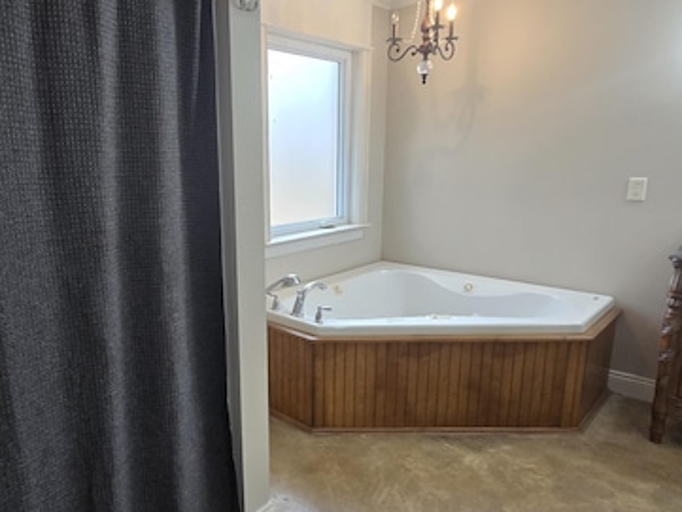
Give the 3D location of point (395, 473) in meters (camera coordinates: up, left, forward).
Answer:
(-0.91, -0.21, 2.14)

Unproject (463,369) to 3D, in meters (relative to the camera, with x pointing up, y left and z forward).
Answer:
(-0.54, -0.55, 2.47)

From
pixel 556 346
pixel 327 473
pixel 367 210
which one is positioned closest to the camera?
pixel 327 473

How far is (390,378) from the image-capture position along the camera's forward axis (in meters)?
2.45

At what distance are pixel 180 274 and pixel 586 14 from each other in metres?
2.60

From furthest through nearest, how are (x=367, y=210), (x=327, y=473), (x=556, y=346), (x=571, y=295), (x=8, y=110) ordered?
(x=367, y=210) → (x=571, y=295) → (x=556, y=346) → (x=327, y=473) → (x=8, y=110)

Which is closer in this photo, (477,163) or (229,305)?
(229,305)

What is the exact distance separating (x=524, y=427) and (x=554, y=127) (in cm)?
162

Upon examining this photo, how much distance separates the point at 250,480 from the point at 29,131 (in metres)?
1.23

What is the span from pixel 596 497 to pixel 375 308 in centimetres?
159

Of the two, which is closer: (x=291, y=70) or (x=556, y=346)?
(x=556, y=346)

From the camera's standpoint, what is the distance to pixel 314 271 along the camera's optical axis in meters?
3.17

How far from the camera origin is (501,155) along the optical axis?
320 centimetres

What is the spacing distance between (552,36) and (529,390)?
73.6 inches

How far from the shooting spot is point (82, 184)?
3.56 feet

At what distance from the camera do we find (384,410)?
97.4 inches

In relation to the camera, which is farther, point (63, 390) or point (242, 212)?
point (242, 212)

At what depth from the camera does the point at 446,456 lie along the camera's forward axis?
90.5 inches

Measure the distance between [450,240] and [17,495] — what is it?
2889mm

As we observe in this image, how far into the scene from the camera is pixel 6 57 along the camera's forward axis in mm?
946

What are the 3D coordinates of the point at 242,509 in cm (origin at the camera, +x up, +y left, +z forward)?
(-82, 33, 158)

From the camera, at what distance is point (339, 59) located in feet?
10.7

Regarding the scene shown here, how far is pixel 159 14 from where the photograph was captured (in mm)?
1212
